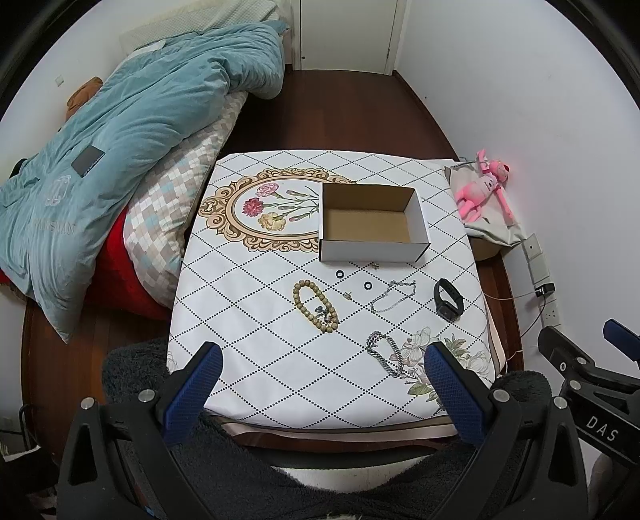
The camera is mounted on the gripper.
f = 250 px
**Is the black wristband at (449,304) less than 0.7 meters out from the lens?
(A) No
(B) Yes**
B

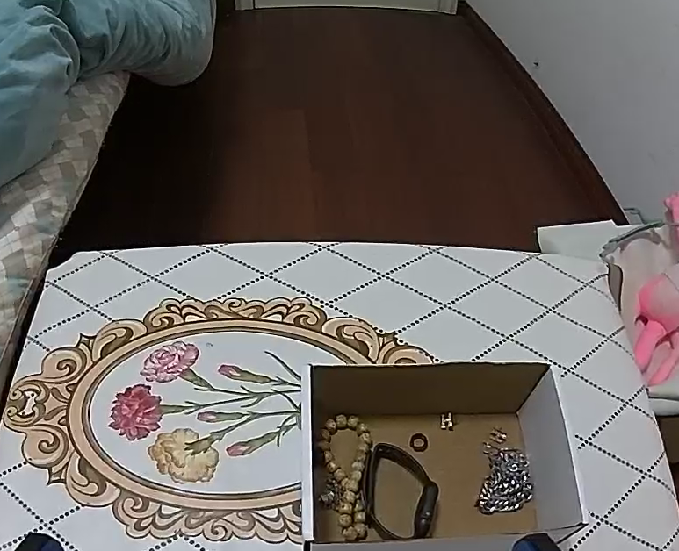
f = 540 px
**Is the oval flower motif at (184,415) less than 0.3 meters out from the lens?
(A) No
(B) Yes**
A

